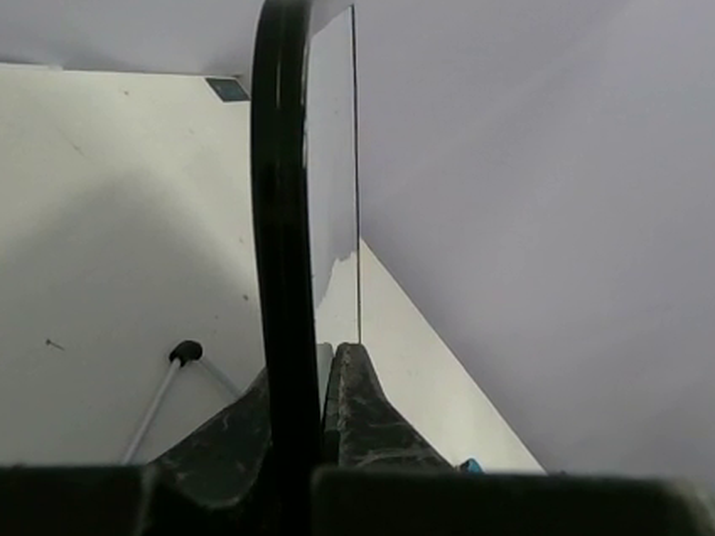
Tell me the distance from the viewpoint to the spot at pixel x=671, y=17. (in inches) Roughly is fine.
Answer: Around 31 in.
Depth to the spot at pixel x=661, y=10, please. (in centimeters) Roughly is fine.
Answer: About 80 cm from the camera.
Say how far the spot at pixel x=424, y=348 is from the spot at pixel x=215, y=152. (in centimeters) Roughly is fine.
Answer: Approximately 35 cm.
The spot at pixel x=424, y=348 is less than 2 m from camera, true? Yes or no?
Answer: yes
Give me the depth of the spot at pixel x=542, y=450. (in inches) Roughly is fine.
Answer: 38 in from the camera.
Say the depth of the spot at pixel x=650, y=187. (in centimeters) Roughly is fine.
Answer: About 85 cm from the camera.
